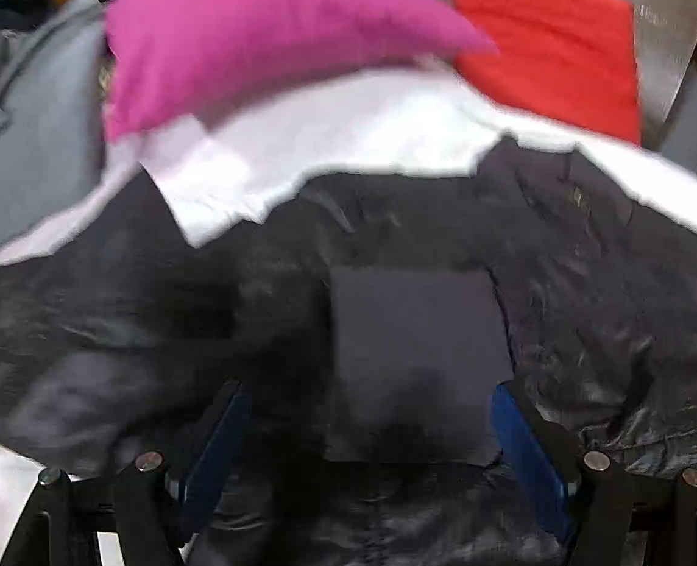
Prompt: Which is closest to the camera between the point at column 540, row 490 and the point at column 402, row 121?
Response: The point at column 540, row 490.

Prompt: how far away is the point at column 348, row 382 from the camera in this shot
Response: Approx. 16.1 centimeters.

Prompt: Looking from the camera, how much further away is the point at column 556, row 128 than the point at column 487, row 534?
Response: Approx. 30.6 centimeters.

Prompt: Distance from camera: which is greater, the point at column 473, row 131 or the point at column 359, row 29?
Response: The point at column 473, row 131.

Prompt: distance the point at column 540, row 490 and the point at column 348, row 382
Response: Approx. 10.3 centimeters.

